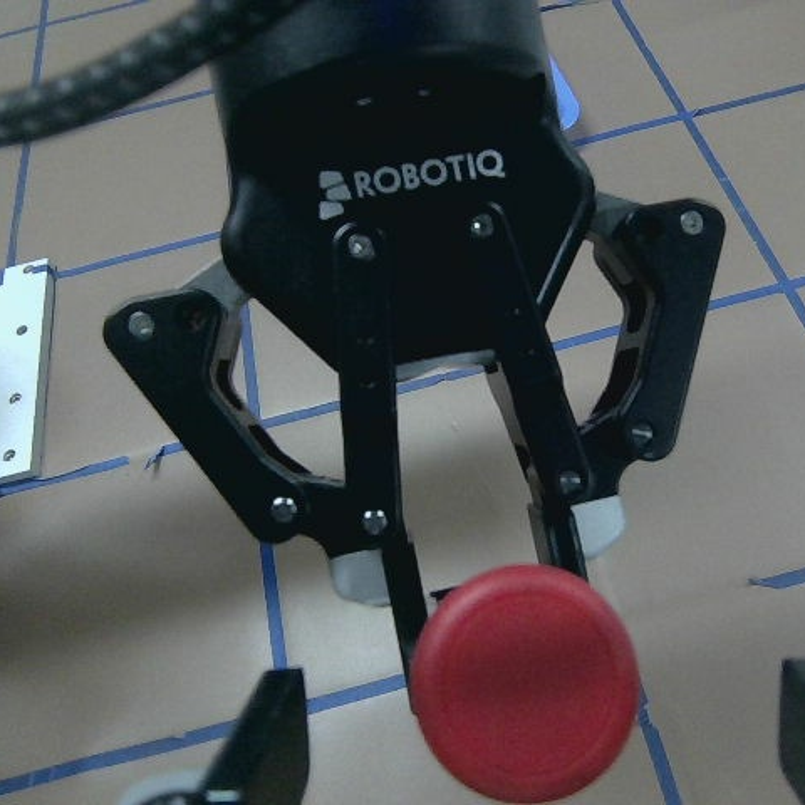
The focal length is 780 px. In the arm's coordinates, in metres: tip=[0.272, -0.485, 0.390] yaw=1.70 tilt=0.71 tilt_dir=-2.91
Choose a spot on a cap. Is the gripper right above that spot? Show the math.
Cap: at (522, 675)
Going straight down, the gripper lands at: (538, 683)
Error right in the picture ≈ -0.002 m
Error up in the picture ≈ -0.007 m
Picture right, in the arm's axes = (cos(yaw), sin(yaw)) = (cos(1.70), sin(1.70)) = (-0.129, 0.992)
Picture up, in the arm's axes = (-sin(yaw), cos(yaw)) = (-0.992, -0.129)
Move = error right × picture right + error up × picture up = -0.002 × (-0.129, 0.992) + (-0.007) × (-0.992, -0.129) = (0.007, -0.001) m
Target = tip + move = (0.272, -0.485) + (0.007, -0.001) = (0.279, -0.486) m
Length of the move = √(0.007² + (-0.001)²) = 0.007 m
Lined up (within 0.02 m)? 0.007 < 0.02, so yes
